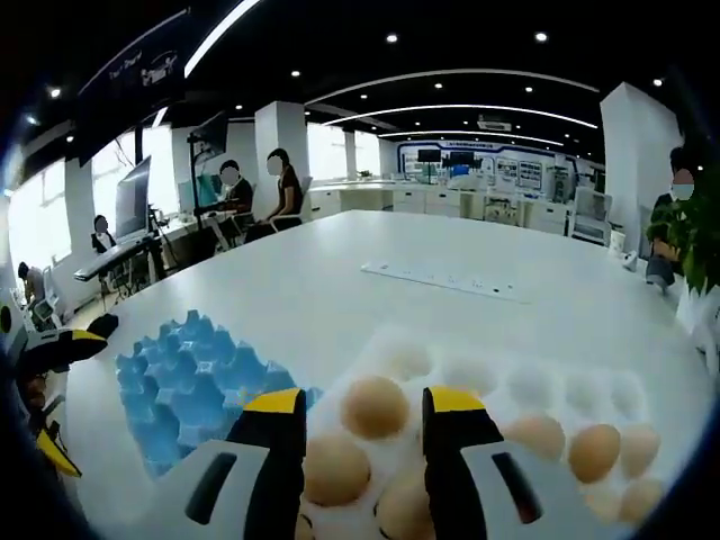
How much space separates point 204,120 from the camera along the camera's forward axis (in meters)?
3.17

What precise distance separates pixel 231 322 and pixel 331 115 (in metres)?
6.64

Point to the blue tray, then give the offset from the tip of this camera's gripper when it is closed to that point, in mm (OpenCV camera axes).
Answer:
(186,377), offset (-176, 36, 33)

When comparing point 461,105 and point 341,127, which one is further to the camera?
point 341,127

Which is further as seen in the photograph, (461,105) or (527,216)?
(461,105)

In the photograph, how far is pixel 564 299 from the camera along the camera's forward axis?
0.29 m

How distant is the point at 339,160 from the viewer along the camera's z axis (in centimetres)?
616.8

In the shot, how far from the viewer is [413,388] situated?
0.511 ft

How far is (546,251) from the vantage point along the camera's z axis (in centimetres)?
50.1

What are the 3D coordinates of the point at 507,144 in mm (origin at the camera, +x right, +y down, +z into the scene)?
(4337, -4066, 5338)

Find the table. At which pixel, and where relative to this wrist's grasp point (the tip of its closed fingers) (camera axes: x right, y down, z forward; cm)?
[338, 281], offset (-5.5, -5.1, 27.7)

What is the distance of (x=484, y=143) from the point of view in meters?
5.70

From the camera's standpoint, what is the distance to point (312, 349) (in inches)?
9.87

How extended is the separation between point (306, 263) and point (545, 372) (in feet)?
1.50

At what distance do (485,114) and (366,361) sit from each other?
22.587 feet

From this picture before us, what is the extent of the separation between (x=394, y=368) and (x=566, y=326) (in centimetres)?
26.1

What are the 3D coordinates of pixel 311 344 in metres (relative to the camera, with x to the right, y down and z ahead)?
(-0.060, 0.074, 0.258)

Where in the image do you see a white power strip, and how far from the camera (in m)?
(444, 279), 0.388 m

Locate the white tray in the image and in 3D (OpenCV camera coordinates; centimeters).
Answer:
(506, 383), at (11.0, 8.0, 14.6)

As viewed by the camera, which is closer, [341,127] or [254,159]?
[254,159]

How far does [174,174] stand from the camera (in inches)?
120.73
